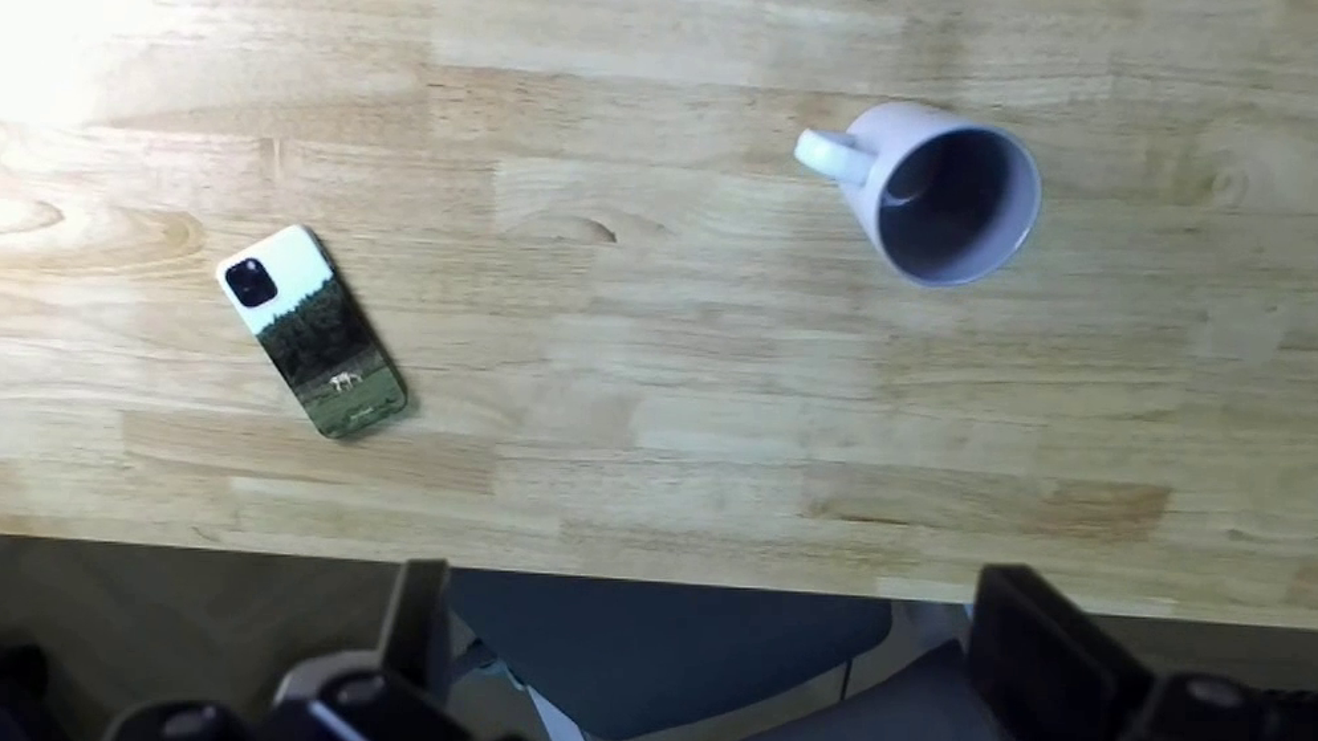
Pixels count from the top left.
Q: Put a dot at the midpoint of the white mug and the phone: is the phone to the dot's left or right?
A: Left.
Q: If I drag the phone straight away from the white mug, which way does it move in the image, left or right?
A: Left.
